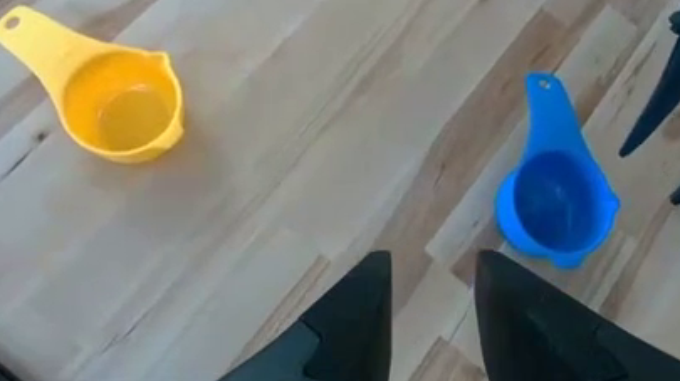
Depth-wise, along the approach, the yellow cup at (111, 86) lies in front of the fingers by 10.5 in.
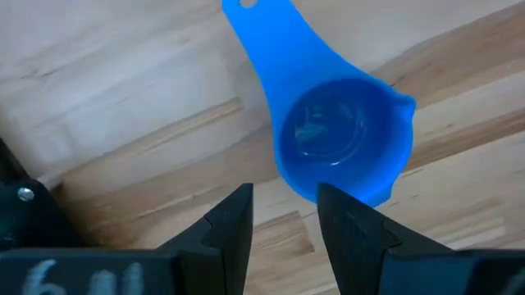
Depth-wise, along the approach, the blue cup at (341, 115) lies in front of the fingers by 3.1 in.
